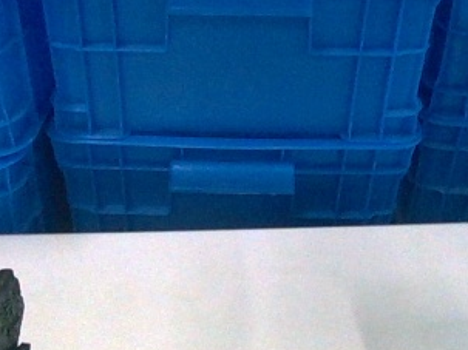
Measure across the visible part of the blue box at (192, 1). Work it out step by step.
Actual size ≈ 29.2 cm
Edges: (44, 1), (437, 1)
Apparent size = 437 - 44 = 393 px
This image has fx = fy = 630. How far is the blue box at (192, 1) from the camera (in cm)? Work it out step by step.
Depth = focal length × actual size / apparent size = 630 × 29.2 / 393 = 46.8 cm
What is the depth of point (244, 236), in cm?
49.5
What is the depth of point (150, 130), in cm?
52.0
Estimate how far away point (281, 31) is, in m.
0.467
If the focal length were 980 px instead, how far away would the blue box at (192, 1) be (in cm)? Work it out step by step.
Depth = focal length × actual size / apparent size = 980 × 29.2 / 393 = 72.8 cm
